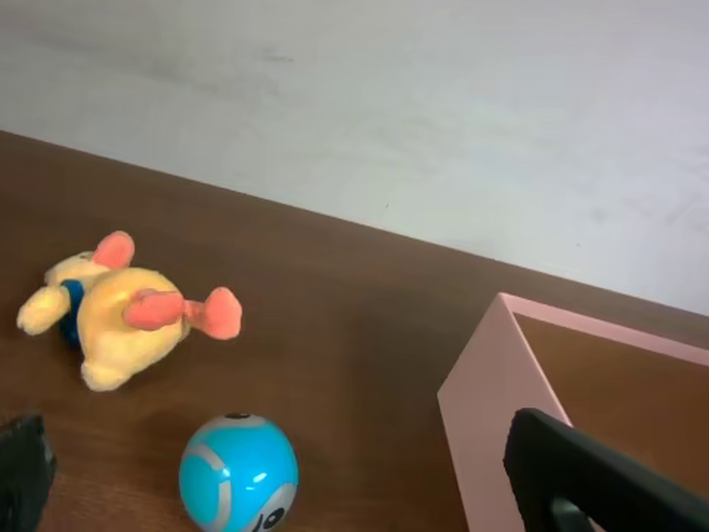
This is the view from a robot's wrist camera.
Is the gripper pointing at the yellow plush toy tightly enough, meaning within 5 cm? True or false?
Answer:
false
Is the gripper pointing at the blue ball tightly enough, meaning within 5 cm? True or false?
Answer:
false
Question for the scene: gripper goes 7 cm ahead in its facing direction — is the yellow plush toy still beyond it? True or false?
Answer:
true
